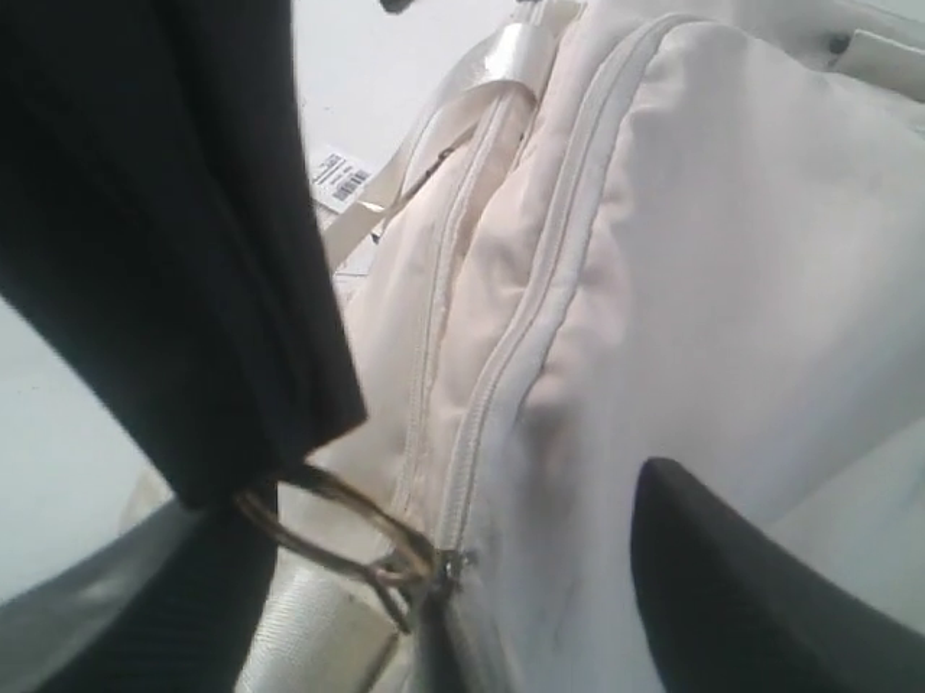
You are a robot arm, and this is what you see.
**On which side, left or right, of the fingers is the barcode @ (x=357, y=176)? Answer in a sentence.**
Horizontally, the barcode @ (x=357, y=176) is offset from the gripper to the left.

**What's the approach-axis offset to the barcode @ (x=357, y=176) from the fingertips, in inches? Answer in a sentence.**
Projected onto the approach axis, the distance from the fingertips to the barcode @ (x=357, y=176) comes to 14.7 in.

